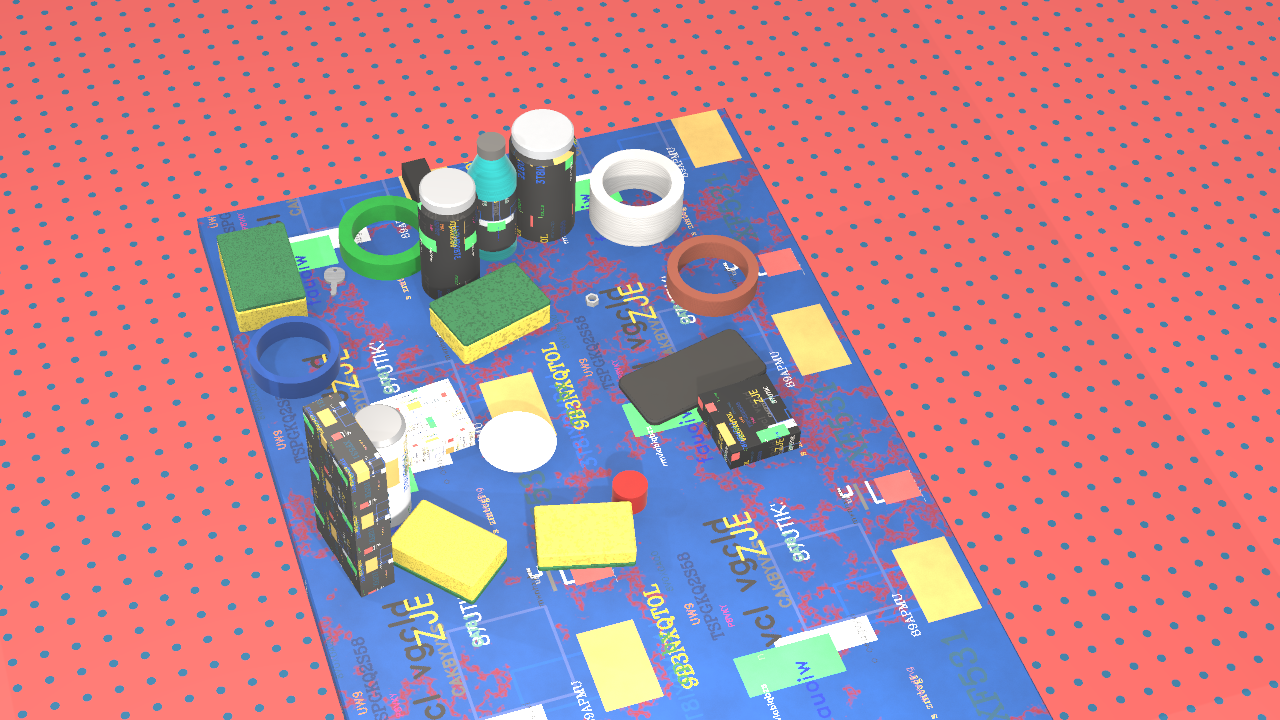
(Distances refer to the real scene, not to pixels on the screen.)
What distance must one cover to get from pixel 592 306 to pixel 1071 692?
0.86 meters

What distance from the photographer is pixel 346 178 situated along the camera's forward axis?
3.32 m

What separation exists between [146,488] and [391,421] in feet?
3.16

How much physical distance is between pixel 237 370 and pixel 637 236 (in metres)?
0.88

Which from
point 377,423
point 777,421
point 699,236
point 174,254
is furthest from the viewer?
point 174,254

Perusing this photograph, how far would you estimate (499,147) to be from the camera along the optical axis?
2288 millimetres

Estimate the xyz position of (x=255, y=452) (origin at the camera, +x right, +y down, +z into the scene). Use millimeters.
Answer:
(-517, 124, 2972)

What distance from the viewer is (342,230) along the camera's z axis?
2380 mm

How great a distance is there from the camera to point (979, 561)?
2.90 metres

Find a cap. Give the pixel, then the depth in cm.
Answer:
(630,489), 216.1 cm

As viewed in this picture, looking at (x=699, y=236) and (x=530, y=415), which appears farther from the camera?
(x=699, y=236)

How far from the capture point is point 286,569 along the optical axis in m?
2.85

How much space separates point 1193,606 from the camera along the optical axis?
2.86m

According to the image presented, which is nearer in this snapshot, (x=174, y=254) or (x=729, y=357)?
(x=729, y=357)

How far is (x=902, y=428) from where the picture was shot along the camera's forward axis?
3.04 m

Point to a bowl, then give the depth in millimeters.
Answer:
[517,441], 2224 millimeters

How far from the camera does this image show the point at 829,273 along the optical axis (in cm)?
322.9

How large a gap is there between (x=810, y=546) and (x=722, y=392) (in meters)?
0.19

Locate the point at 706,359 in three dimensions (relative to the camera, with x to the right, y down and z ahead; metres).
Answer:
(0.069, -0.001, 2.299)
